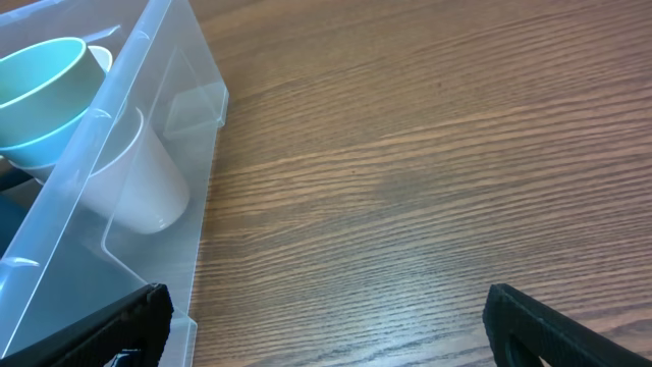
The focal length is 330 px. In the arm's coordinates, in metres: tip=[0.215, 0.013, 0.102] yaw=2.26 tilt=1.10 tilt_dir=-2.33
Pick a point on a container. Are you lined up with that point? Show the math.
Container: pixel (77, 261)
Going straight down, the gripper lands at: (369, 365)
Gap right in the picture ≈ -0.108 m
Gap up in the picture ≈ 0.027 m
Picture right, in the arm's axes = (cos(yaw), sin(yaw)) = (cos(2.26), sin(2.26)) = (-0.636, 0.772)
Picture up, in the arm's axes = (-sin(yaw), cos(yaw)) = (-0.772, -0.636)
Move = gap right * picture right + gap up * picture up = -0.108 * (-0.636, 0.772) + 0.027 * (-0.772, -0.636) = (0.048, -0.101) m
New position = tip + move = (0.215, 0.013) + (0.048, -0.101) = (0.263, -0.088) m
Distance to move = sqrt(0.048^2 + (-0.101)^2) = 0.112 m
Lined up (within 0.02 m)? 0.112 >= 0.02, so no
